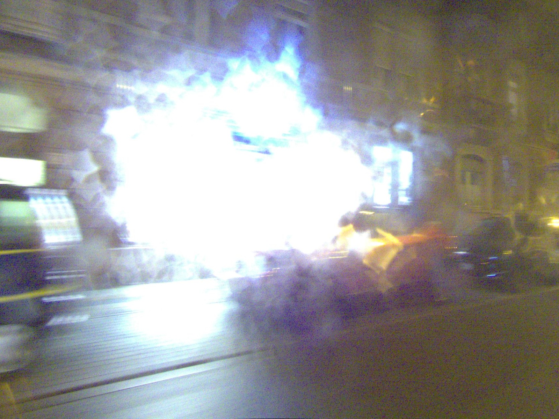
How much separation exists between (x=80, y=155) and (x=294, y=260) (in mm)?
4716

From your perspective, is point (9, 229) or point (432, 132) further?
point (432, 132)

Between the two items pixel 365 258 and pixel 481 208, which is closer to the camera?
pixel 365 258

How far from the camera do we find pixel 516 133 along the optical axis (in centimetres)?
1461

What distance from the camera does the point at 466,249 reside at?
7147 millimetres

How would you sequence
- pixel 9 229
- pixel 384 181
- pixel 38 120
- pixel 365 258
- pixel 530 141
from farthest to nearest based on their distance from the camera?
pixel 530 141 → pixel 384 181 → pixel 38 120 → pixel 365 258 → pixel 9 229

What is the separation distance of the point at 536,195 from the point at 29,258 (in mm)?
18708

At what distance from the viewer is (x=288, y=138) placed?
8758mm

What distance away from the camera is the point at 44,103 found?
6173 millimetres

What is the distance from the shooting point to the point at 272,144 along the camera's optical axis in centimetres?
852

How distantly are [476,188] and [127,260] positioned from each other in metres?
13.0

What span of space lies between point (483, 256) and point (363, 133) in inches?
187

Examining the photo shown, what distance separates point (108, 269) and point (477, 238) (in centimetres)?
736

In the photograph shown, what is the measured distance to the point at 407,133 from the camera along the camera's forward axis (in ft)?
36.3

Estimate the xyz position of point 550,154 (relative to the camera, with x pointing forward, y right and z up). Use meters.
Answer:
(15.00, 11.83, 2.29)

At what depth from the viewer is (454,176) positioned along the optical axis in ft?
41.0

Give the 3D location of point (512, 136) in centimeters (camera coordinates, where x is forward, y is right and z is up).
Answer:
(1439, 977, 294)

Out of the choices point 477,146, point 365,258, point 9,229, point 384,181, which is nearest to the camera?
point 9,229

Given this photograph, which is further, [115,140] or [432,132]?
[432,132]

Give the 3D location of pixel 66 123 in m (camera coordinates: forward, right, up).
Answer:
(6.32, -3.90, 1.52)

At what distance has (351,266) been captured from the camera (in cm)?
474

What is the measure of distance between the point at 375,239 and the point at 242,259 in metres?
1.98

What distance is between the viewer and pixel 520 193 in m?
15.0
